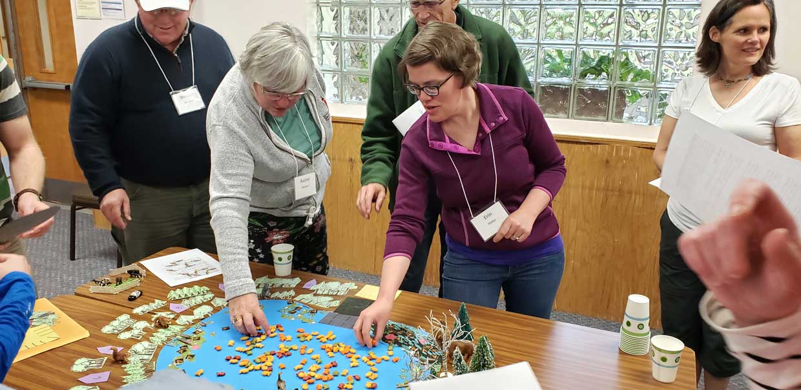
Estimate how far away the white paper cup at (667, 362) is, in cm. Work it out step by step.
Endpoints: (666, 335), (666, 383)
Real size ≈ 10.8 cm
Size in the image = 383 - 335 = 48 px
Focal length ≈ 570 px
Depth = focal length × real size / size in the image = 570 × 10.8 / 48 = 128.2 cm
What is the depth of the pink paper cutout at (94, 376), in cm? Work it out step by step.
Endpoints: (78, 380), (109, 375)
Real size ≈ 7.3 cm
Size in the image = √((109 - 78)² + (380 - 375)²) = 31 px
Depth = focal length × real size / size in the image = 570 × 7.3 / 31 = 134.2 cm
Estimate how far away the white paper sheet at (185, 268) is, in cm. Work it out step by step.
Endpoints: (140, 262), (221, 273)
Real size ≈ 27.3 cm
Size in the image = √((221 - 140)² + (273 - 262)²) = 82 px
Depth = focal length × real size / size in the image = 570 × 27.3 / 82 = 189.8 cm
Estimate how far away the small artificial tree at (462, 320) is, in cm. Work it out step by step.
Endpoints: (464, 303), (461, 340)
Real size ≈ 8.8 cm
Size in the image = √((464 - 461)² + (340 - 303)²) = 37 px
Depth = focal length × real size / size in the image = 570 × 8.8 / 37 = 135.6 cm
